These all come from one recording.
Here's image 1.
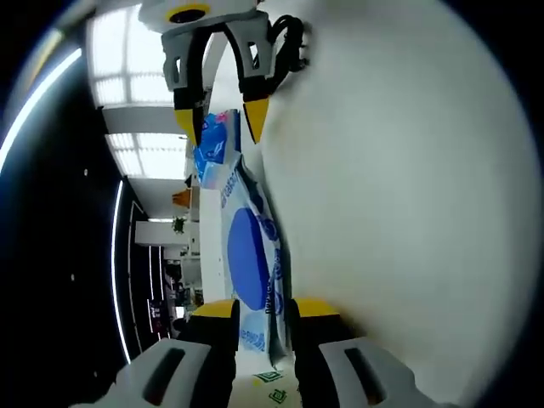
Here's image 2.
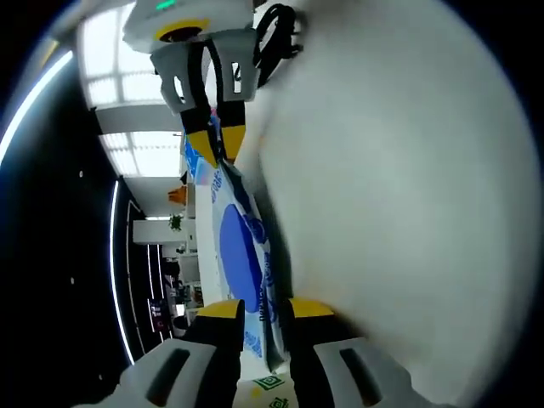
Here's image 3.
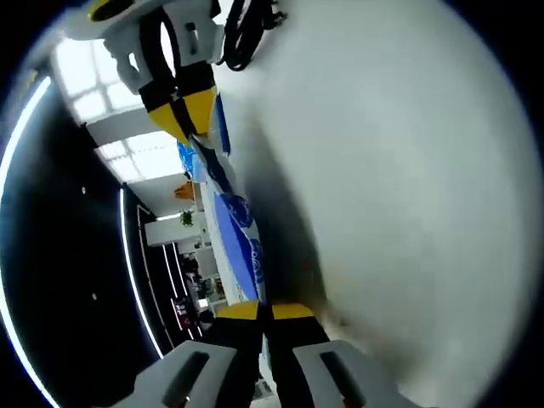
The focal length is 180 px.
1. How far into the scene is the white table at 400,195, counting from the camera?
51 mm
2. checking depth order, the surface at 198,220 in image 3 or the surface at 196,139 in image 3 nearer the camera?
the surface at 196,139 in image 3
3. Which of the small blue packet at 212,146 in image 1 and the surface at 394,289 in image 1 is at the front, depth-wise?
the surface at 394,289 in image 1
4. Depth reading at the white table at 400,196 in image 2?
59 mm
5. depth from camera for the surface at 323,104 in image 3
74 mm
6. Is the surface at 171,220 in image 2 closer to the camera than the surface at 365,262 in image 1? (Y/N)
N
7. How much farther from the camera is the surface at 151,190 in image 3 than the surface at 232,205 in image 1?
4528 mm
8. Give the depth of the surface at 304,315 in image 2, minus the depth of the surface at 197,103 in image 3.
-27 mm
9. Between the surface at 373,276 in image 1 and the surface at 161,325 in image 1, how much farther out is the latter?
2635 mm
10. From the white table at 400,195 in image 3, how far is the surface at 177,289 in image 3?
5946 mm
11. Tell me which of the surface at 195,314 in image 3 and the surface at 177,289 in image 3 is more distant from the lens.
the surface at 177,289 in image 3
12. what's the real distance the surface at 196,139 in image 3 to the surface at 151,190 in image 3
5909 mm
